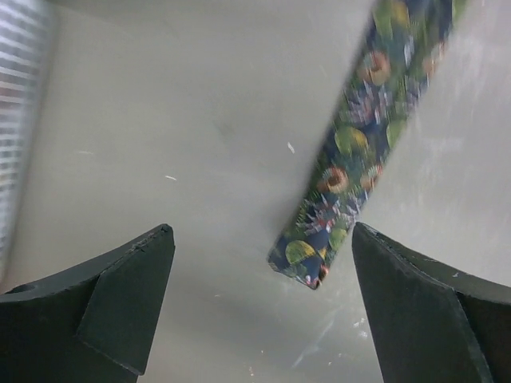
Is the separation between the dark paisley fabric seen at (x=402, y=53) and the tool tip below 10 inches? Write 1 for yes and 0 for no.
=> 1
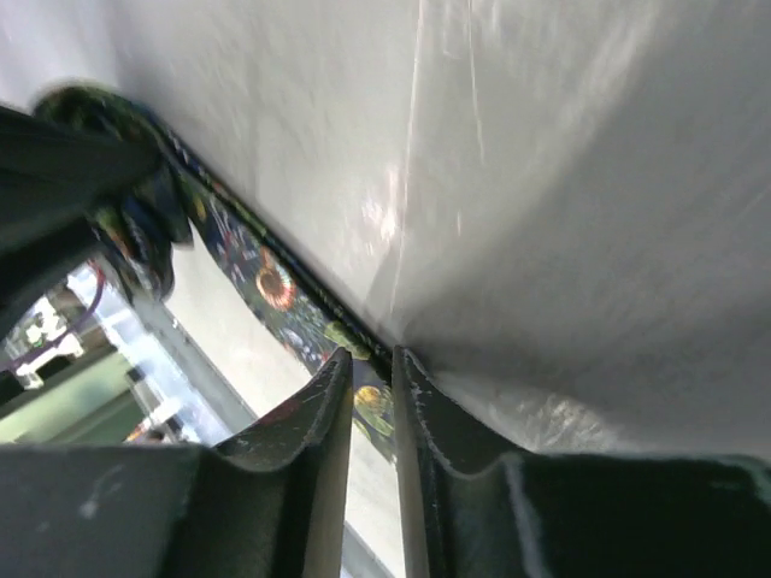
Is the separation between the dark paisley fabric seen at (x=140, y=228) and the tool tip below 9 inches? Write 1 for yes and 0 for no.
=> 1
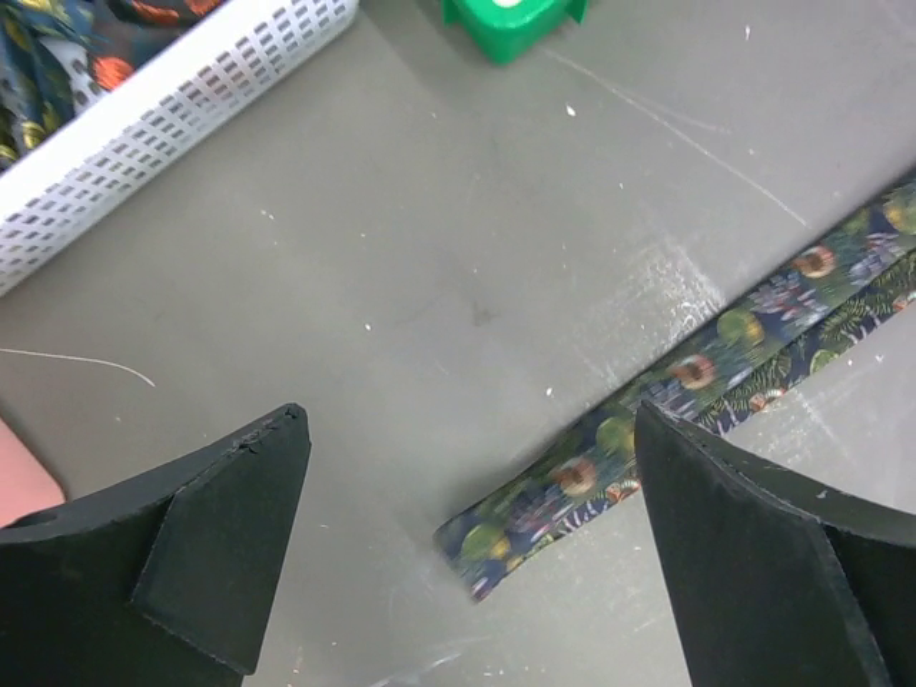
Is the separation between the dark paisley fabric seen at (x=850, y=279) and the tool tip below 22 inches? Write 1 for yes and 0 for no.
=> 1
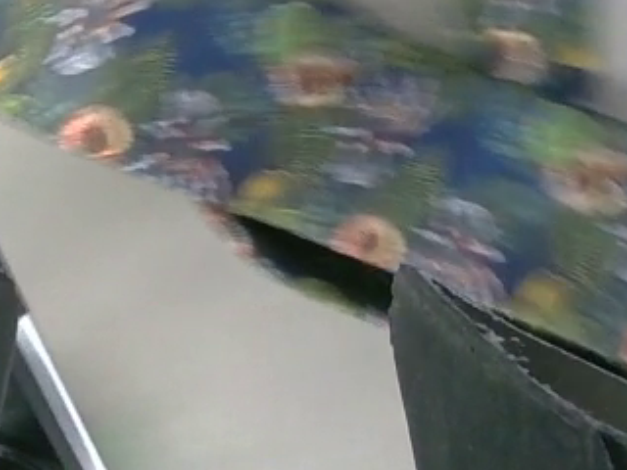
Is the separation between the dark paisley fabric seen at (x=124, y=24) and the tool tip below 6 inches? Write 1 for yes and 0 for no.
=> 1
